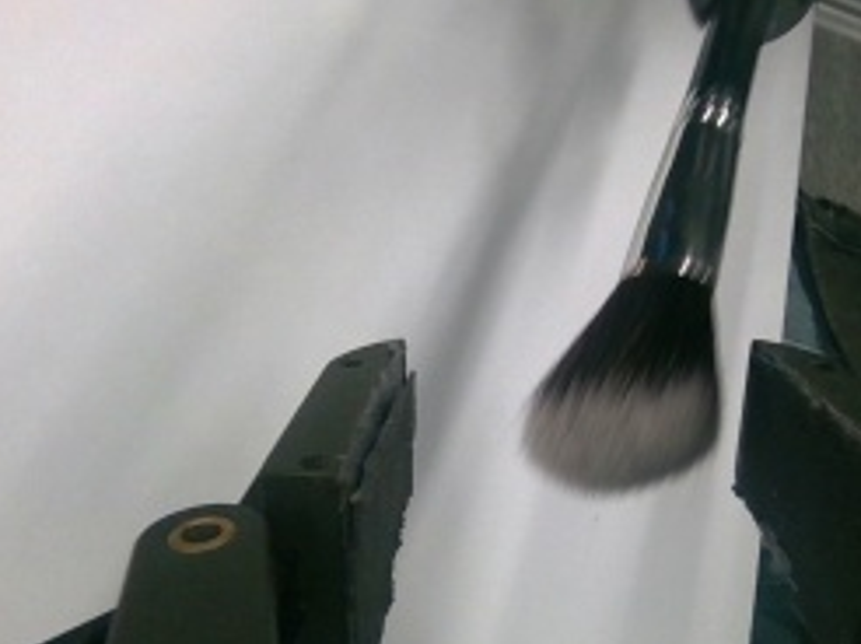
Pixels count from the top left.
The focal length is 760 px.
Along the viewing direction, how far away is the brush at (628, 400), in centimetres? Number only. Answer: 11.9
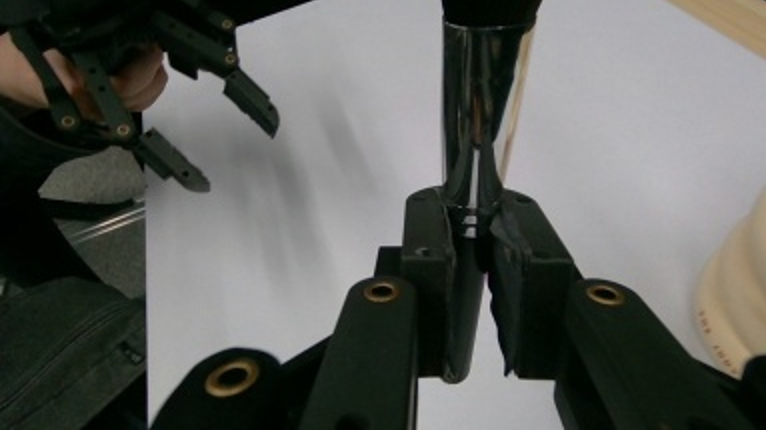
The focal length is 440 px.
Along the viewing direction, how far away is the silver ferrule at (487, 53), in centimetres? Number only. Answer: 7.1
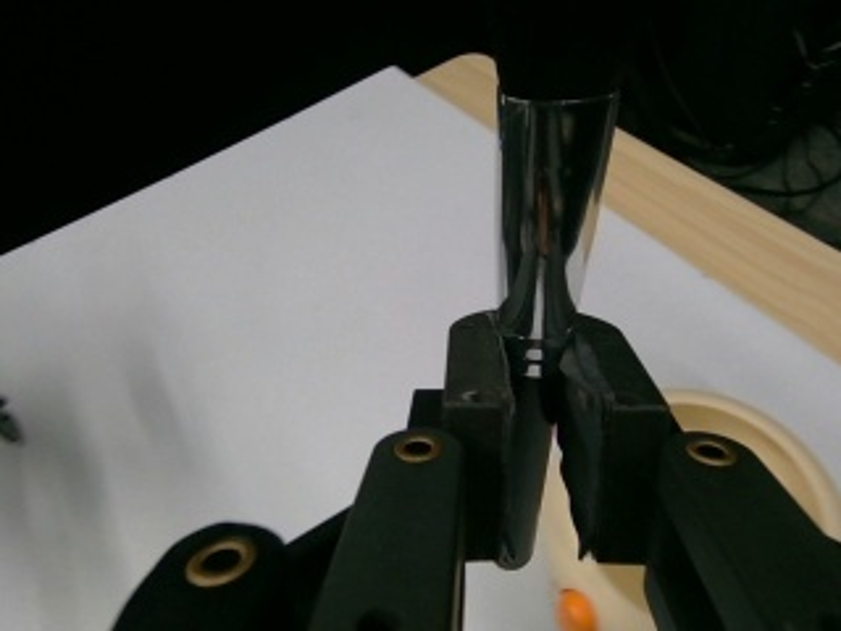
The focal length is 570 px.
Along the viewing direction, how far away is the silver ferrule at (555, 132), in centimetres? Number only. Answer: 7.1
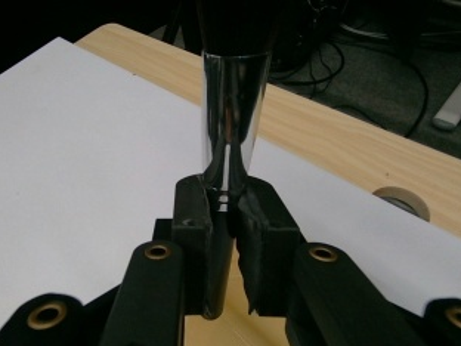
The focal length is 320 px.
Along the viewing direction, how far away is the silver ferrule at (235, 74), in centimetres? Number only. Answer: 7.2
